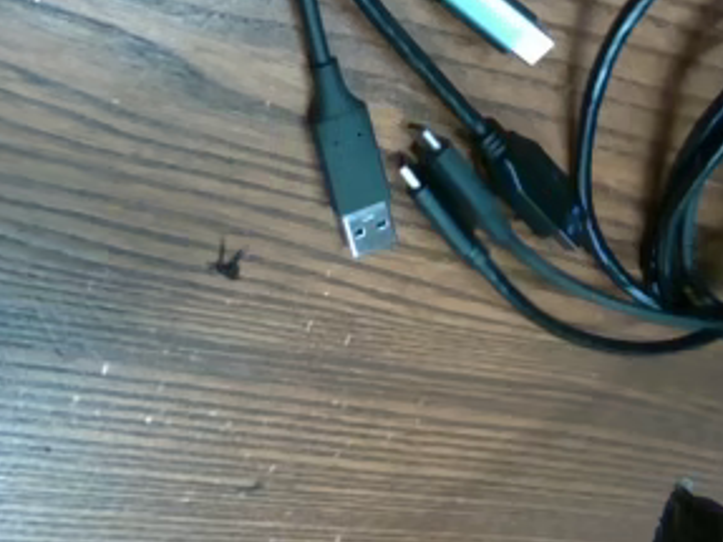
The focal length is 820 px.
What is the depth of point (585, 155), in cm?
21.8
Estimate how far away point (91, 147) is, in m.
0.178
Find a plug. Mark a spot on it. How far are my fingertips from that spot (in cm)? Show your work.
Where the fingertips would meet: pixel (264, 530), depth ≈ 9.5 cm
Plug: pixel (338, 114), depth ≈ 19.1 cm
Ahead = object depth - fingertip depth = 19.1 - 9.5 = 9.6 cm
Right of the fingertips ≈ 1.6 cm
Down from the fingertips ≈ -6.3 cm
Distance = sqrt(ahead^2 + right^2 + down^2) = sqrt(9.6^2 + 1.6^2 + (-6.3)^2) = 11.6 cm
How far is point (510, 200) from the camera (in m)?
0.217
